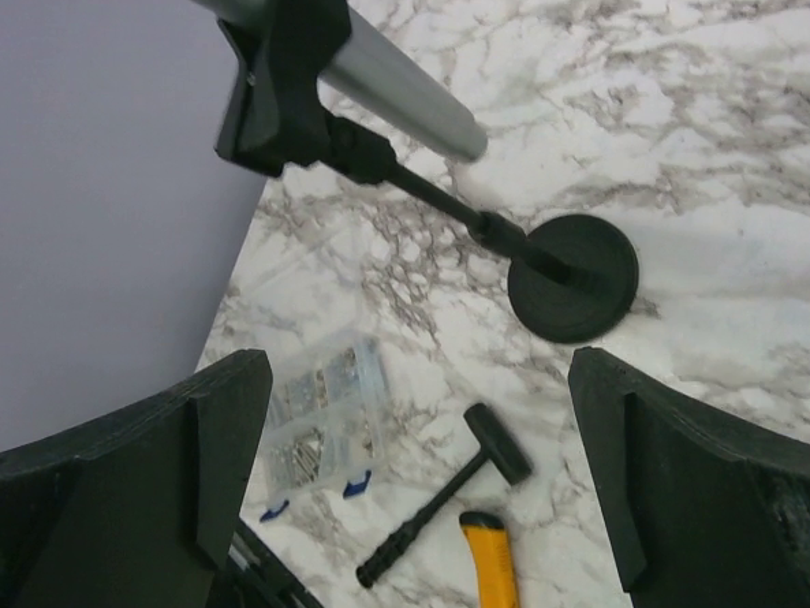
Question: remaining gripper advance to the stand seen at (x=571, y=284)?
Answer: 7.8 in

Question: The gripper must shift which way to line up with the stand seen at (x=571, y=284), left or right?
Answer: Right

